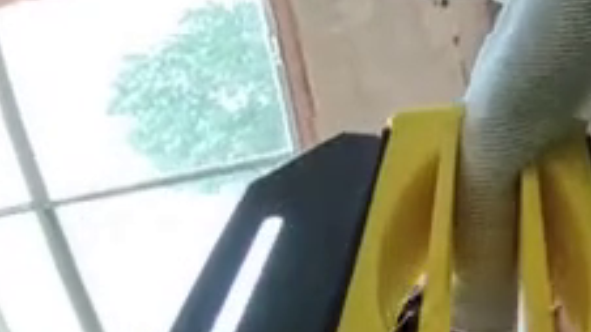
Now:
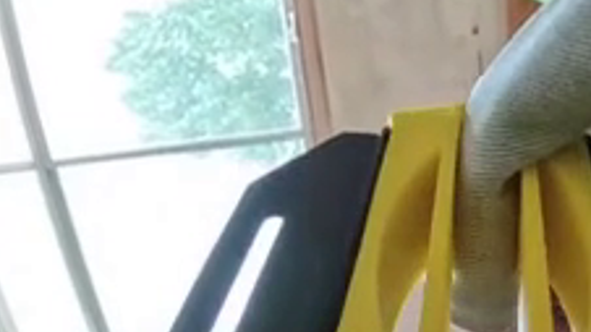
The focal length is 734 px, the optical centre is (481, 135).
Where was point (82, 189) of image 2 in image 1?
[84, 227]
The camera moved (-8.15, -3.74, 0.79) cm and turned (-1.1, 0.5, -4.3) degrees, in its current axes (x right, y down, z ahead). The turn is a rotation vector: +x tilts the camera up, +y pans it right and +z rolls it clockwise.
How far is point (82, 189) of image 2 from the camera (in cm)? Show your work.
Match in image 1: (84, 227)
Lens distortion: too large to triangulate
Depth by eye: about 398.0 cm
